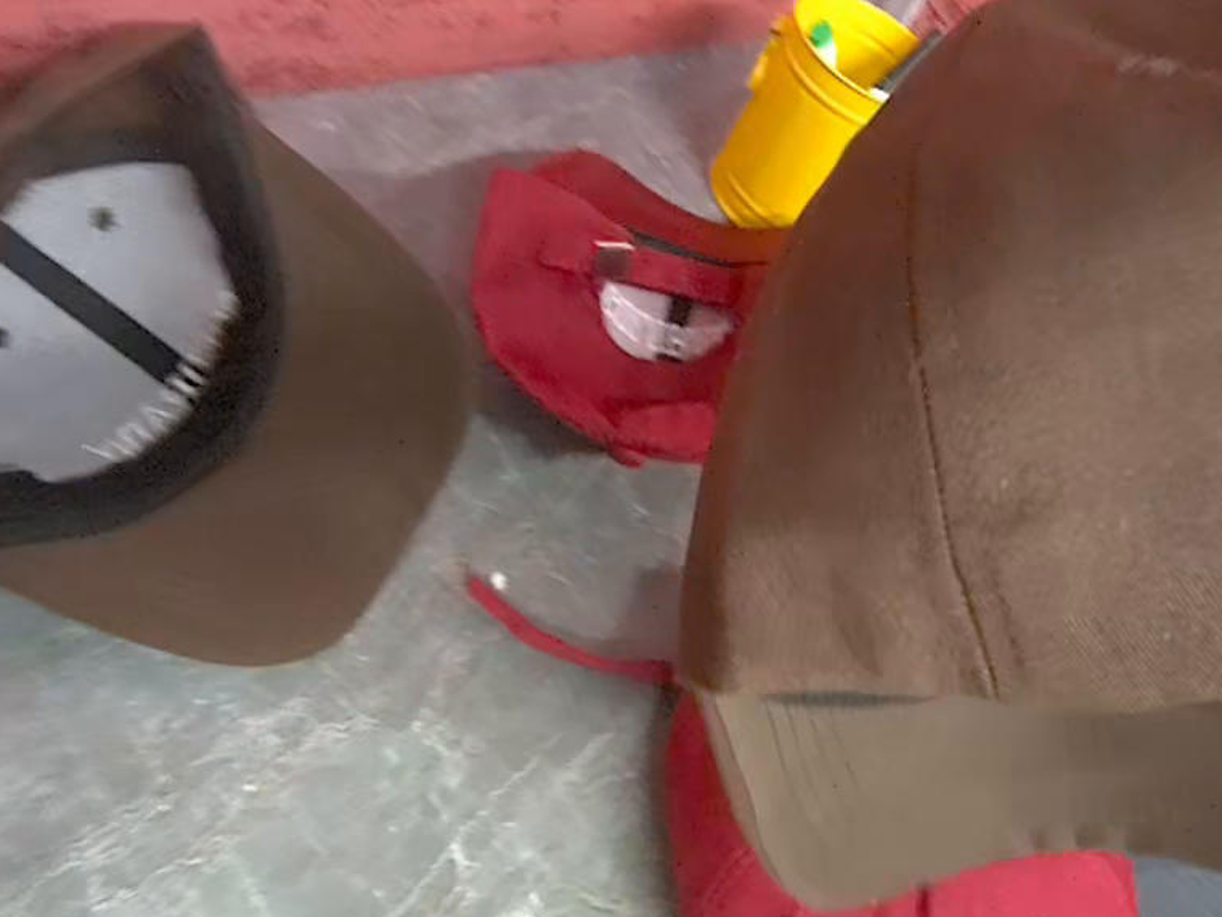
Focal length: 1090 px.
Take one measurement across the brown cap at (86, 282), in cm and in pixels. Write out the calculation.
Physical size ~ 17.7 cm
Opposite edges: (13, 590), (147, 28)
Size in pixels = sqrt((147 - 13)**2 + (590 - 28)**2) = 578 px
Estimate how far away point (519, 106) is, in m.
0.644
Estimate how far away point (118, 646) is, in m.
0.381
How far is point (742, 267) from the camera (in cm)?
55.9
